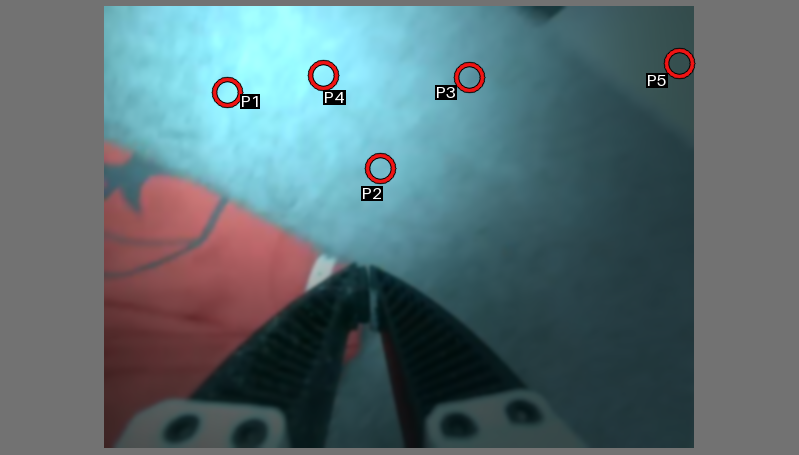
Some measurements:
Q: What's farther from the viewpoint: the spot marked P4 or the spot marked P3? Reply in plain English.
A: Farther: the spot marked P3
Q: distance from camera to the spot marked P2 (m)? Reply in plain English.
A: Roughly 0.29 m.
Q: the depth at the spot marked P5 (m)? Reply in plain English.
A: About 0.58 m from the camera.
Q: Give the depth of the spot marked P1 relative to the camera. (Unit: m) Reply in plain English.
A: 0.26 m or so.
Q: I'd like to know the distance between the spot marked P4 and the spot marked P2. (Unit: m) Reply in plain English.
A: That's roughly 0.07 m.
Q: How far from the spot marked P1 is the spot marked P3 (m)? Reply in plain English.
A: roughly 0.18 m
